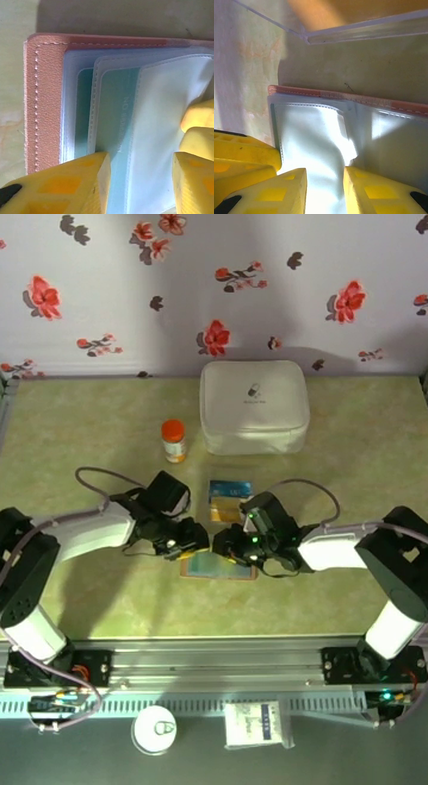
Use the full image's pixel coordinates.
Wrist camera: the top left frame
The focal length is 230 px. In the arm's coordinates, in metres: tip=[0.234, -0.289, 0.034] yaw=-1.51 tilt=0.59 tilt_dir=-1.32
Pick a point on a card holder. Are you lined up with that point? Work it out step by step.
Card holder: at (44, 102)
Spot straight below the gripper: (128, 135)
Gap right in the picture ~ -0.032 m
Gap up in the picture ~ 0.024 m
Picture right, in the arm's axes = (cos(yaw), sin(yaw)) = (cos(-1.51), sin(-1.51)) = (0.061, -0.998)
Picture up, in the arm's axes = (-sin(yaw), cos(yaw)) = (0.998, 0.061)
Move = gap right * picture right + gap up * picture up = -0.032 * (0.061, -0.998) + 0.024 * (0.998, 0.061) = (0.022, 0.033) m
New position = tip + move = (0.234, -0.289) + (0.022, 0.033) = (0.256, -0.256) m
Distance to move = sqrt(0.022**2 + 0.033**2) = 0.040 m
Lined up (within 0.02 m)? 0.040 >= 0.02, so no
